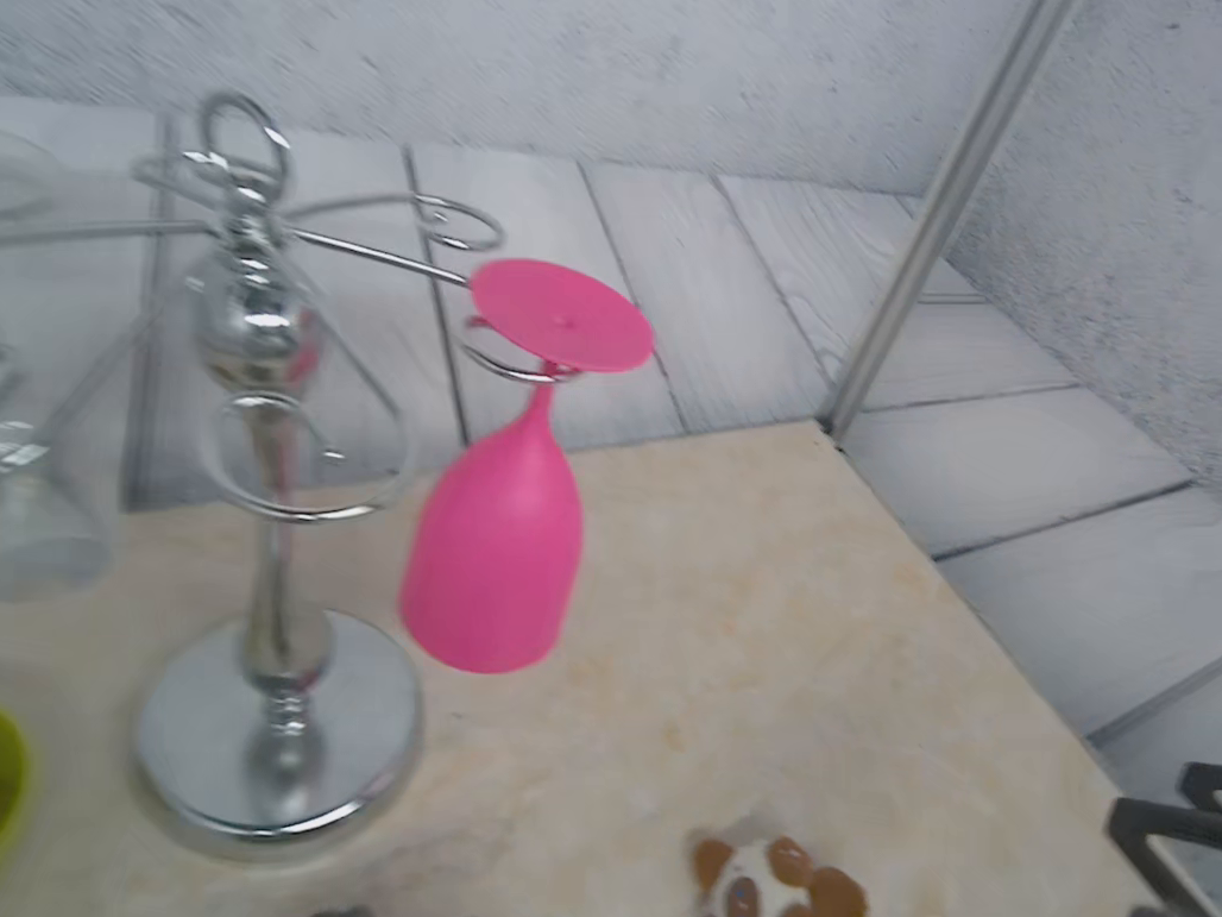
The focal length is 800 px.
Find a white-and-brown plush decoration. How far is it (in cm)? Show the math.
Location: (782, 905)
Endpoints: (702, 908), (865, 913)
Size in pixels = sqrt((865 - 702)^2 + (913 - 908)^2) = 163 px
Real size: about 10.3 cm
Depth = focal length * real size / size in pixels = 800 * 10.3 / 163 = 50.6 cm
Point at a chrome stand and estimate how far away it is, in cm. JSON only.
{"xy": [283, 713], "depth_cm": 43.8}
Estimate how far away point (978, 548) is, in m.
0.764
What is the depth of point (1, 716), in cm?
38.0
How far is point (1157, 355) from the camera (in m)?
0.662
